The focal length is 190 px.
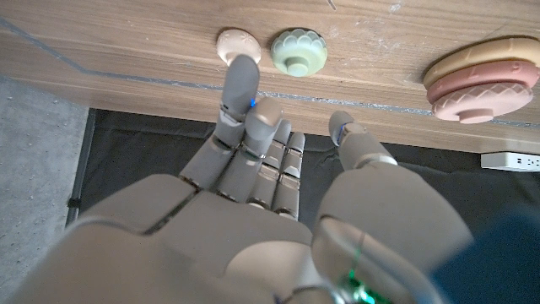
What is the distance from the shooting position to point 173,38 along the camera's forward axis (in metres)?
0.23

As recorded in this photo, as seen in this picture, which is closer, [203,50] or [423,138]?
[203,50]

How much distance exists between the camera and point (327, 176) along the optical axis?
59.3 cm

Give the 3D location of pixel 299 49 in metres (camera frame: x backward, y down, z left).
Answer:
(-0.196, -0.105, -0.027)

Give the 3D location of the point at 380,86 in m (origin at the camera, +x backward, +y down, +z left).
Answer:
(-0.281, -0.099, -0.159)

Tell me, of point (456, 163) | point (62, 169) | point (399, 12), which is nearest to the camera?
point (399, 12)

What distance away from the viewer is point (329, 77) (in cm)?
27.2

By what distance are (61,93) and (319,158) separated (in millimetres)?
690

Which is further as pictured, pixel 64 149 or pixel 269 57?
pixel 64 149

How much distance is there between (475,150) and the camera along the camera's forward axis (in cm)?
60.4

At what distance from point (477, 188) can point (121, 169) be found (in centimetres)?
114.3

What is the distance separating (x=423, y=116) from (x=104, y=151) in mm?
840

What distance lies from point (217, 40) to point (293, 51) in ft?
0.30

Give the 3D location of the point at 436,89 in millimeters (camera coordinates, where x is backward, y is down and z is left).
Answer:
(-217, -74, -188)

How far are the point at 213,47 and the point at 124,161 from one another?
52.1 cm

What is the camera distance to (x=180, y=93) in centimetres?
38.3

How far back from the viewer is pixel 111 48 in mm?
258

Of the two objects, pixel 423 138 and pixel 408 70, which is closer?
pixel 408 70

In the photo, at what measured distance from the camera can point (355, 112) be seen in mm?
393

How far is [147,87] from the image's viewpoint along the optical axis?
371mm

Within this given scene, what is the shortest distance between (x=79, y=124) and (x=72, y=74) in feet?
1.00

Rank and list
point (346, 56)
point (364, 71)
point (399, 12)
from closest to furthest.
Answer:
point (399, 12)
point (346, 56)
point (364, 71)

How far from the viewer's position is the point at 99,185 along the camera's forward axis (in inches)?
22.21
